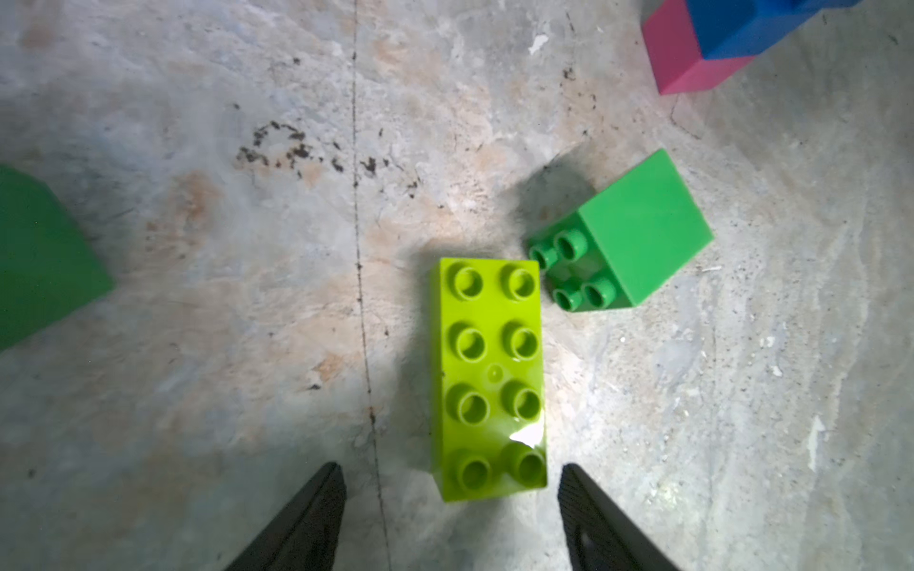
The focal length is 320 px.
Is it the green square brick at pixel 629,237 or the lime oblong lego brick at pixel 489,379 that's closer to the gripper fingers?
A: the green square brick
B: the lime oblong lego brick
Answer:
B
